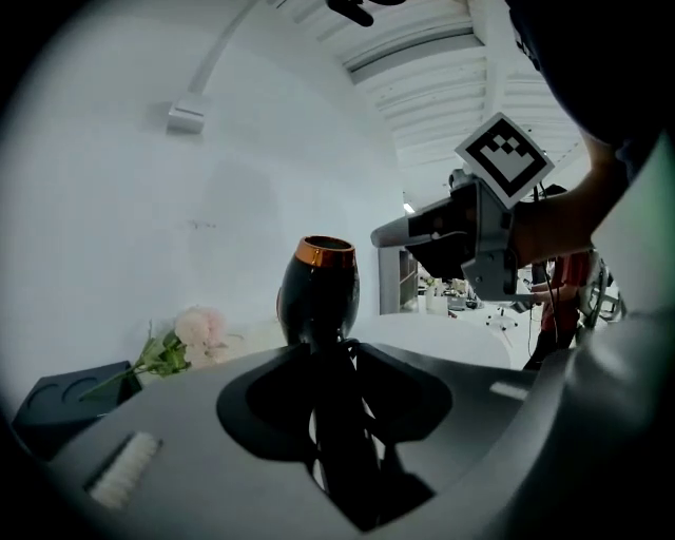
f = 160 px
1. Range to the surface at column 192, row 268 (cm)? No need to be exact. Answer in JSON.
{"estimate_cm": 26}
2. Tell me the distance between the surface at column 205, row 270 and the surface at column 192, row 268. Use cm. No need to be exact. Answer in JSON.
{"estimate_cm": 3}
3. What's the camera's distance to the surface at column 312, row 181 (cm)? No need to be exact. Answer in JSON.
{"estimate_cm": 55}
4. What's the depth to the surface at column 205, row 270 (cm)? No need to be exact. Answer in JSON.
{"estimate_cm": 28}
5. Report the depth value at the surface at column 415, row 138. Use cm. No need to be exact. Answer in JSON.
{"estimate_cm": 173}
6. Is it more than 15 cm from the camera to the surface at column 232, row 190? Answer in JSON.
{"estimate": true}
7. Check the photo: how much farther is the surface at column 314, row 154 than the surface at column 250, row 137 (cm)? No need to be exact. Answer in JSON.
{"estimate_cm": 22}
8. Estimate the real-world distance between the surface at column 312, row 181 and the surface at column 232, row 190. Use cm. No need to be exact. Answer in JSON.
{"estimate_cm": 31}
